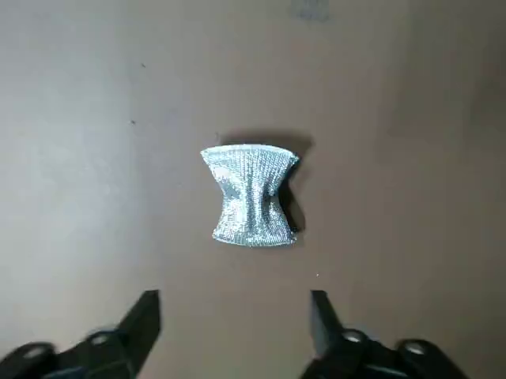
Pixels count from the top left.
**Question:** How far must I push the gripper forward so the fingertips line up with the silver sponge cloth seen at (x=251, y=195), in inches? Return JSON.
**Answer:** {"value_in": 6.5}

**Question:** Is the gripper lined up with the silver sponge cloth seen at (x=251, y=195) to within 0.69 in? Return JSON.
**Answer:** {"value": false}

